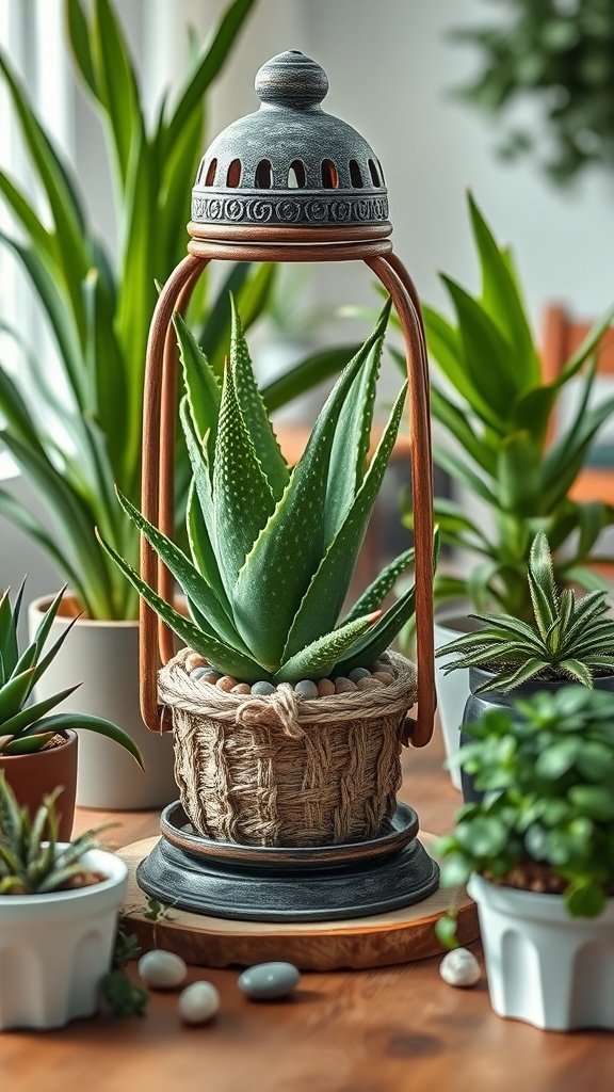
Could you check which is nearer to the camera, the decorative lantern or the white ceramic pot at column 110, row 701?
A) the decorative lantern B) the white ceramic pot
A)
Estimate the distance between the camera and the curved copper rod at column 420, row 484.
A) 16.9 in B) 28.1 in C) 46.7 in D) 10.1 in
C)
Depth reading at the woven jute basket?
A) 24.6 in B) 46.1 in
B)
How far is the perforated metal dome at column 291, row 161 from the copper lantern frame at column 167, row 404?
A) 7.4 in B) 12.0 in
A)
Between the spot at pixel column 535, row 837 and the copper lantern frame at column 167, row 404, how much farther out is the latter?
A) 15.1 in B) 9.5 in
B)
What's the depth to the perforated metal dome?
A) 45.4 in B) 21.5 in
A)
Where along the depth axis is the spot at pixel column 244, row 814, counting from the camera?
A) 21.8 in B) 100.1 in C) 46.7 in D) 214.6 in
C)
